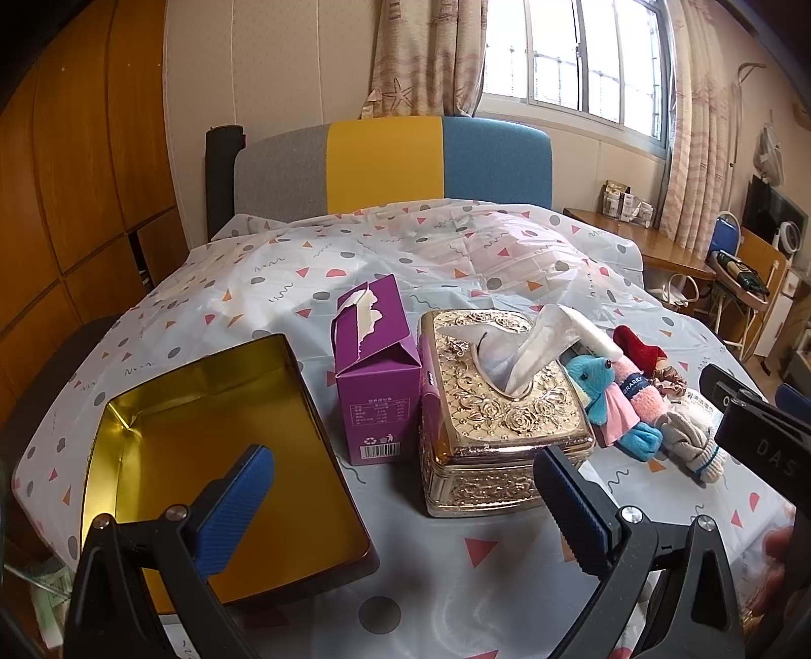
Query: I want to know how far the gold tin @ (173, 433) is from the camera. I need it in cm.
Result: 29.3 cm
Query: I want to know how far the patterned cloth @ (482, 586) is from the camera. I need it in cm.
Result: 18.5 cm
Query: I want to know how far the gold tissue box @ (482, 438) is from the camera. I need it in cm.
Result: 18.7 cm
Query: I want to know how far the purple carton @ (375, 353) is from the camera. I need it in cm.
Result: 21.7 cm
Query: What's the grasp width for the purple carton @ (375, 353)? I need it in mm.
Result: 58 mm
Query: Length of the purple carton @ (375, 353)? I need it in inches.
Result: 6.3 in
